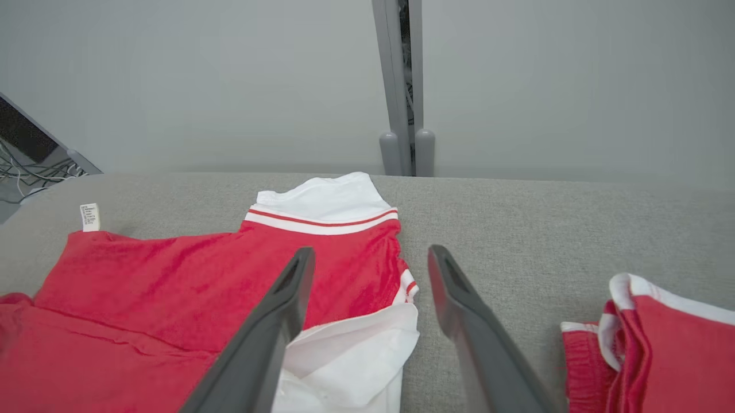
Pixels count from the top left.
How far is the spot at (115, 222) from the grey post at pixel (398, 86)? No need to be exact.
Approximately 18in.

What's the distance from my viewpoint to the grey post at pixel (398, 86)? No need to be exact.
19in, roughly.

So which is further, the spot at (491, 365) or the spot at (441, 299)?
The spot at (441, 299) is farther.

I'm wondering how far the spot at (159, 372) is from the spot at (441, 299). No need to be exact.
9in

How far does the spot at (277, 28) lie from the point of view of this shot? No need to be exact.
17in from the camera.

Work out how far the spot at (287, 82) is from the camera's viewpoint. No need to be exact.
About 20in from the camera.

